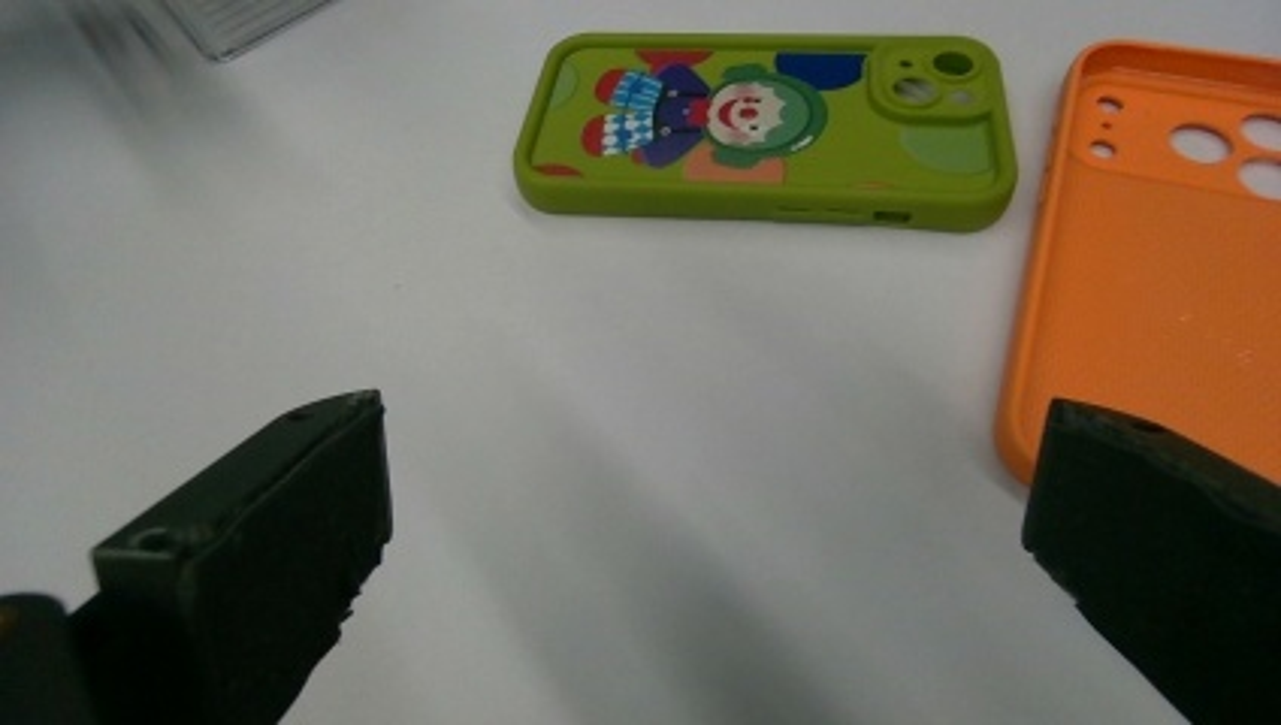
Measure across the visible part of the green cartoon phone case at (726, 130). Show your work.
Real span ≈ 14.9 cm
Endpoints: (524, 128), (1010, 133)
Apparent span = sqrt((1010 - 524)^2 + (133 - 128)^2) = 486 px
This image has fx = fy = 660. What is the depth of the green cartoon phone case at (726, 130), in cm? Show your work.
Distance from the camera = focal length * real span / apparent span = 660 * 14.9 / 486 = 20.2 cm
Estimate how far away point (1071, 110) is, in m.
0.194
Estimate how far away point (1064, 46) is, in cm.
22.4
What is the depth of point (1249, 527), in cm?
6.2
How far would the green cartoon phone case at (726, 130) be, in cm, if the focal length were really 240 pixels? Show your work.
Distance from the camera = focal length * real span / apparent span = 240 * 14.9 / 486 = 7.4 cm
